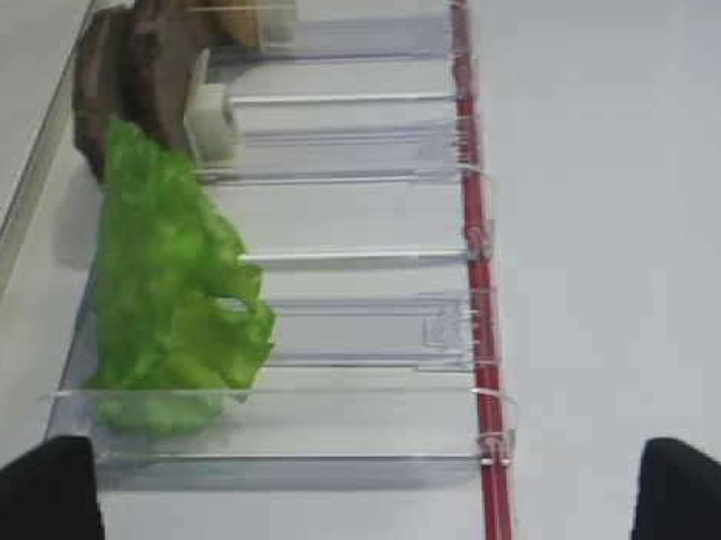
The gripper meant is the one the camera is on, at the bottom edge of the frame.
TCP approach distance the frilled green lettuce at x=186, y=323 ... 16.7 cm
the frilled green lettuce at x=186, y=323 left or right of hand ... left
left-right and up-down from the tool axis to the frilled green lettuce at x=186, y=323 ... left 7.0 cm / down 3.2 cm
